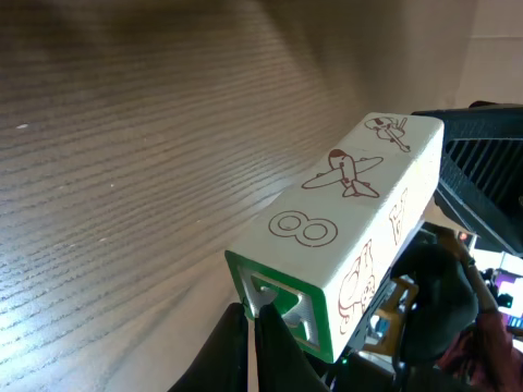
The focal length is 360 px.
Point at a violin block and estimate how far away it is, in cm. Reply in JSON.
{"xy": [309, 256], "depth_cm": 9.2}
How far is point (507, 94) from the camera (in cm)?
68.3
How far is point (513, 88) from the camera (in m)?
0.674
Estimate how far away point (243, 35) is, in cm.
19.4
